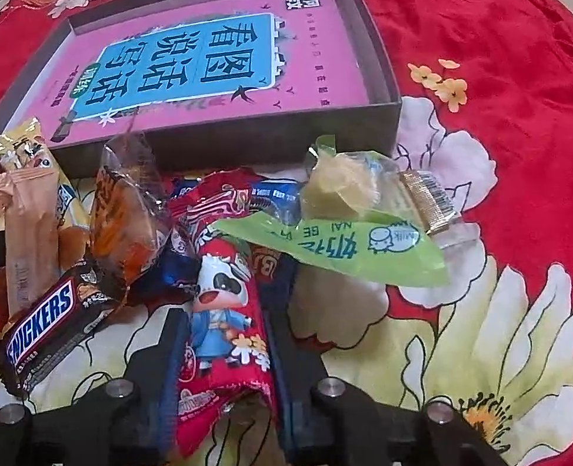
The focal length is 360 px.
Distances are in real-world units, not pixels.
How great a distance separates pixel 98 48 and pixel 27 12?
302 millimetres

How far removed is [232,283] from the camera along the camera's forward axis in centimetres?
10.9

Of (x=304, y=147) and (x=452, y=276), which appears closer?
(x=452, y=276)

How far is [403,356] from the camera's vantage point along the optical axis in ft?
0.441

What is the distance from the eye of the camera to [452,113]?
19.8 cm

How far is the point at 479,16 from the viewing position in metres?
0.250

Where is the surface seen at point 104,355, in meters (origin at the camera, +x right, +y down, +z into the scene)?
(-0.082, 0.058, 0.145)

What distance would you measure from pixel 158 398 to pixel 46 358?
11.5 centimetres

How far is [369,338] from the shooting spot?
0.463 ft

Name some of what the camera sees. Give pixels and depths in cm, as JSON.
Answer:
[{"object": "red snack packet", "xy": [224, 332], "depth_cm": 9.3}, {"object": "box", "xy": [371, 115], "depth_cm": 16.8}]

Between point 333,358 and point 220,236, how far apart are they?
6.7 cm

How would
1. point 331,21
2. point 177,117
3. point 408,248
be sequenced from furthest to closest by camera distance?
point 331,21
point 177,117
point 408,248

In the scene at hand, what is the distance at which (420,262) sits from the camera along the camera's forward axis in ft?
0.365

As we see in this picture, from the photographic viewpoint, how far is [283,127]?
0.574ft

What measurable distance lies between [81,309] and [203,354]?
0.092 metres

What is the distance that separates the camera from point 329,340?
14.4 cm

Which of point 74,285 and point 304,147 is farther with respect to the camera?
point 304,147

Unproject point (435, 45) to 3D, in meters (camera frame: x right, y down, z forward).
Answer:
(0.119, -0.139, 0.232)
